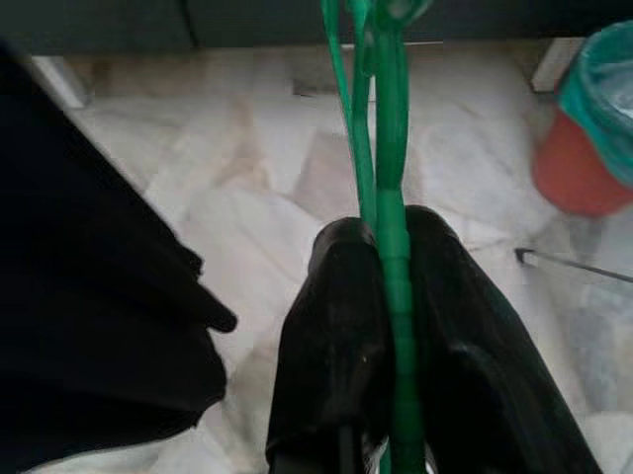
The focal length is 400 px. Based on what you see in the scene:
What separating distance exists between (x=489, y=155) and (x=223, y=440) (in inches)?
31.42

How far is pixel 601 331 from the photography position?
2.458ft

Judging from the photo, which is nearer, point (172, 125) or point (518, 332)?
point (518, 332)

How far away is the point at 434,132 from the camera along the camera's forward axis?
934mm

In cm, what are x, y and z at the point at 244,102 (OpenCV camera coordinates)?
(-17.4, -32.2, 99.0)

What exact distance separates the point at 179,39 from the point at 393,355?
90.0cm

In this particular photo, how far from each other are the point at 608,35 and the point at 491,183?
1.068ft

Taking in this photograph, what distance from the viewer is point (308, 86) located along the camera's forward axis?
1009 millimetres

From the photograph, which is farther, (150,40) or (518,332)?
(150,40)

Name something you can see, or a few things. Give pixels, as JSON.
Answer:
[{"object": "green hanger", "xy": [393, 148]}]

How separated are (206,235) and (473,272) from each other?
80.7 centimetres

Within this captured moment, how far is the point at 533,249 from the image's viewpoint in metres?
0.821

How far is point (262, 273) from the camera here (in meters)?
0.800

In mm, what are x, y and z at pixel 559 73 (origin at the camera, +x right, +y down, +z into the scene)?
(542, -350, 875)

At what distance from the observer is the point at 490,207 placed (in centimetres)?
85.5

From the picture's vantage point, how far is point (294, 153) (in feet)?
3.015

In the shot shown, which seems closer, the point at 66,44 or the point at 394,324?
the point at 394,324

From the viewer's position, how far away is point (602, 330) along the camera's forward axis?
75.0 cm
